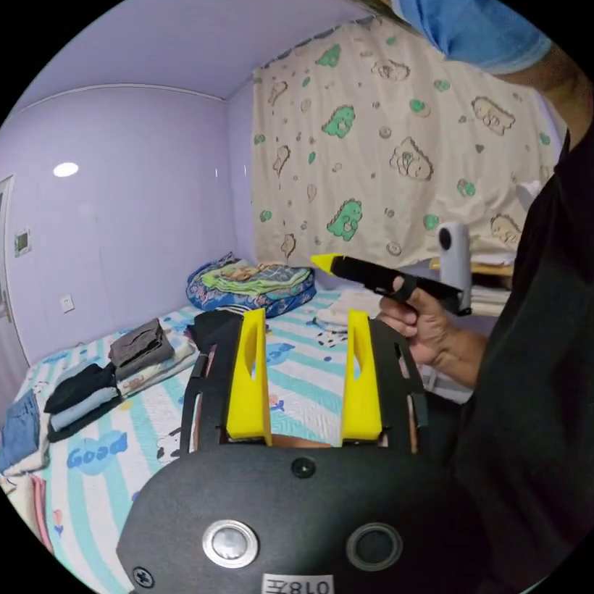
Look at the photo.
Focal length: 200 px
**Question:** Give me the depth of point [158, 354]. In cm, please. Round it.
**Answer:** Approx. 84 cm

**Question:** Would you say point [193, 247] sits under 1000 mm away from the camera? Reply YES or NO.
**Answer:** NO

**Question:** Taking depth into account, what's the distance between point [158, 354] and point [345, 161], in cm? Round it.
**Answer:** Approx. 172 cm

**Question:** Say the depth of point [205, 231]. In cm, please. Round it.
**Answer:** Approx. 229 cm

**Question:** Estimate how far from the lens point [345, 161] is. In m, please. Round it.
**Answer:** Approx. 1.33 m

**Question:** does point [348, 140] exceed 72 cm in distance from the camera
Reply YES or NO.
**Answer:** YES

